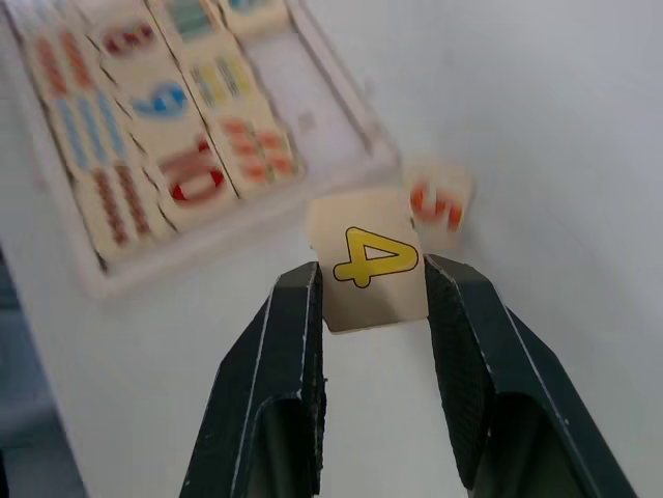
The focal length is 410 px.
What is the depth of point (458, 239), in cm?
15.8
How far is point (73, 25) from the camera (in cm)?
17.9
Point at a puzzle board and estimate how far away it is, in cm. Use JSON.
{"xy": [190, 121], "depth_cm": 16.5}
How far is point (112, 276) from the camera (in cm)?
14.8
